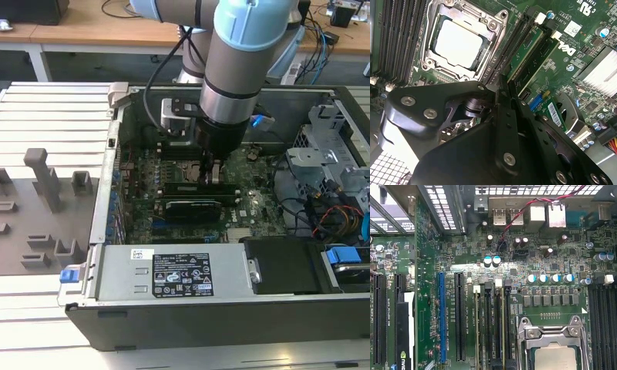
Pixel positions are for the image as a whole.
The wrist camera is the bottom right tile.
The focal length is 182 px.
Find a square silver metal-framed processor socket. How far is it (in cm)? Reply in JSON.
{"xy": [555, 354], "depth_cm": 18.5}
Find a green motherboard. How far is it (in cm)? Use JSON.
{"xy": [537, 253], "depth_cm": 19.9}
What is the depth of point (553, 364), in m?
0.184
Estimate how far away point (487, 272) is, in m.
0.194
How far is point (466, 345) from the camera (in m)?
0.188
